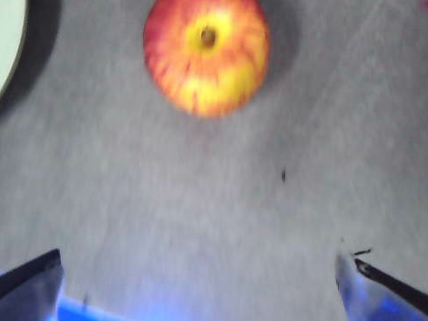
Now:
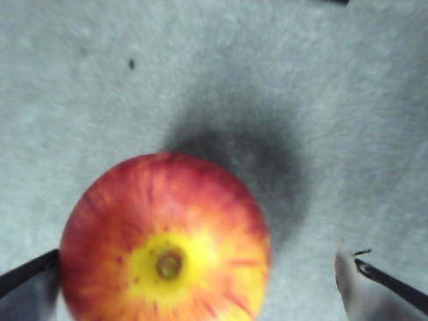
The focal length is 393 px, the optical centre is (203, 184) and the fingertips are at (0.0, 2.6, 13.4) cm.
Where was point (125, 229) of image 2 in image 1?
[184, 7]
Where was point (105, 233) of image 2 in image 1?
[173, 9]
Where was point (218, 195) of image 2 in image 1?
out of view
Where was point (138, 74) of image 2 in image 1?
out of view
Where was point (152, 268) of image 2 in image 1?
[198, 38]
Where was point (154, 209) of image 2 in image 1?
out of view
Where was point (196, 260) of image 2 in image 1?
[224, 29]
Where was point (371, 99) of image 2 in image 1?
out of view
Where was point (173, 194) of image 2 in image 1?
out of view
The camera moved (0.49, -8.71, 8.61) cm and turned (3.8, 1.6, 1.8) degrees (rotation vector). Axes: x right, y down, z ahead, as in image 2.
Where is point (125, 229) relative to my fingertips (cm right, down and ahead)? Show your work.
In image 1: (184, 7)
Lens distortion: small
Corrected for the turn = (184, 7) rotated by (-3.8, -1.6, -1.8) degrees = (169, 38)
Shift in y = 38 - 229 = -191 px
Pixels from centre = 38 - 184 = -146 px
Depth = (focal length * move down - pixels from centre * move ahead) / shift = (393 * (-8.71) - (-146) * 8.61) / (-191) = (-3423.03 - (-1257.06)) / (-191) = -2165.97 / (-191) = 11.3 cm
Right of the camera = (x - centre x) * depth / focal length = (125 - 203) * 11.3 / 393 = -2.2 cm
Down from the camera = (y - centre y) * depth / focal length = (229 - 184) * 11.3 / 393 = 1.3 cm
From the fingertips = (right, down, depth) - fingertips = (-2.2, 1.3, 11.3) - (0.0, 2.6, 13.4) = (-2.2, -1.3, -2.1) cm
Would closing now pinch that exact spot? no
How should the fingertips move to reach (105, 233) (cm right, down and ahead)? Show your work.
In image 1: (173, 9)
Lens distortion: small
Corrected for the turn = (173, 9) rotated by (-3.8, -1.6, -1.8) degrees = (158, 40)
Shift in y = 40 - 233 = -193 px
Pixels from centre = 40 - 184 = -144 px
Depth = (focal length * move down - pixels from centre * move ahead) / shift = (393 * (-8.71) - (-144) * 8.61) / (-193) = (-3423.03 - (-1239.84)) / (-193) = -2183.19 / (-193) = 11.3 cm
Right of the camera = (x - centre x) * depth / focal length = (105 - 203) * 11.3 / 393 = -2.8 cm
Down from the camera = (y - centre y) * depth / focal length = (233 - 184) * 11.3 / 393 = 1.4 cm
From the fingertips = (right, down, depth) - fingertips = (-2.8, 1.4, 11.3) - (0.0, 2.6, 13.4) = (-2.8, -1.2, -2.1) cm
Would closing now pinch that exact spot? no
